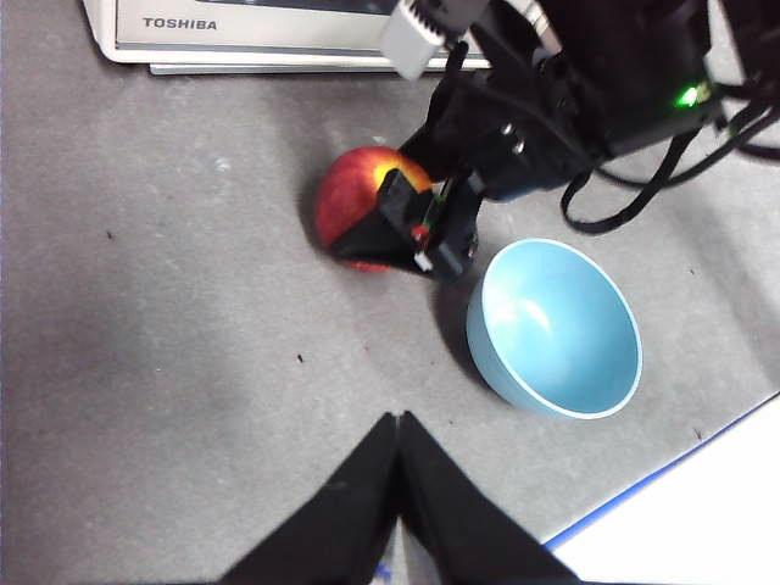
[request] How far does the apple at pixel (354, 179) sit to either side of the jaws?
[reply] left by 1.1 inches
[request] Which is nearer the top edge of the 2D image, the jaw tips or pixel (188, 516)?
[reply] the jaw tips
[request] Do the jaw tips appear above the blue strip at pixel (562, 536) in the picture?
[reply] yes
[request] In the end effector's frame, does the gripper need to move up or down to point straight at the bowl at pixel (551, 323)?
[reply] down
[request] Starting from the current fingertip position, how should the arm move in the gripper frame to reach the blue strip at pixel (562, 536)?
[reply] right by 4.0 inches; down by 7.8 inches; forward by 6.7 inches
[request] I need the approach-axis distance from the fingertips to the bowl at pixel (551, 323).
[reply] about 10.7 inches
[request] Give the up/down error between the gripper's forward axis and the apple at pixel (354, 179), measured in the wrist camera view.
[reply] up by 0.8 inches
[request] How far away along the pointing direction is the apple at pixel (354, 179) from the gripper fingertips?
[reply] about 8.7 inches
